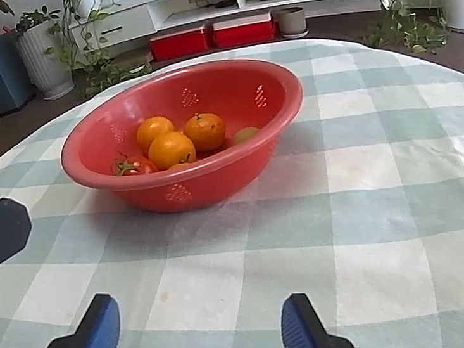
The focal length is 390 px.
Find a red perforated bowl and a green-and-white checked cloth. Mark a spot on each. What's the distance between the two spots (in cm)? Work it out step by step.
Red perforated bowl: at (248, 91), depth ~ 34.0 cm
Green-and-white checked cloth: at (445, 232), depth ~ 19.7 cm
Gap across the image ~ 15.6 cm
Depth gap = 34.0 - 19.7 = 14.3 cm
Distance = sqrt(gap across the image**2 + depth gap**2) = sqrt(15.6**2 + 14.3**2) = 21.2 cm
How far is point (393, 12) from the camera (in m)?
1.58
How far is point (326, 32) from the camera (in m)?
1.90
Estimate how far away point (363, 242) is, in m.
0.21
